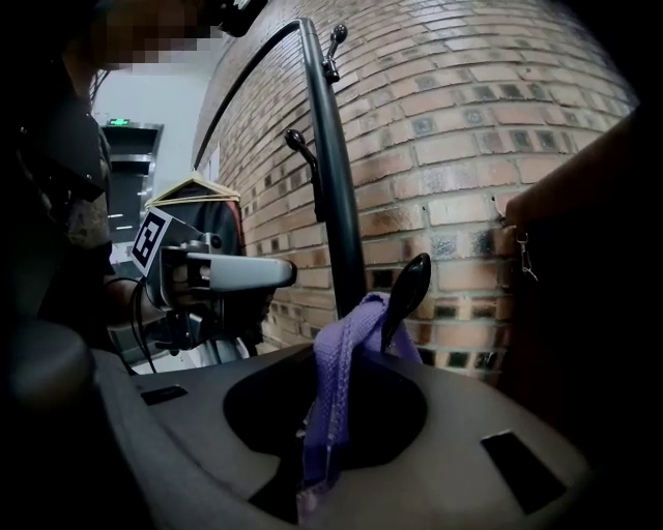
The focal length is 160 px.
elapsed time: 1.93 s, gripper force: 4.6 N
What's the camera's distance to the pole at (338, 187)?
11.2 centimeters.
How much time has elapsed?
The elapsed time is 1.93 s.
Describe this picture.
A purple strap is draped near a black curved stand with knobs, in front of a brick wall, with a person holding a device with a black-and-white marker on the left.
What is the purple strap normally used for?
A strap like this is normally used for carrying, hanging or fastening something.
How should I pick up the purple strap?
Pinch the fabric and lift gently.
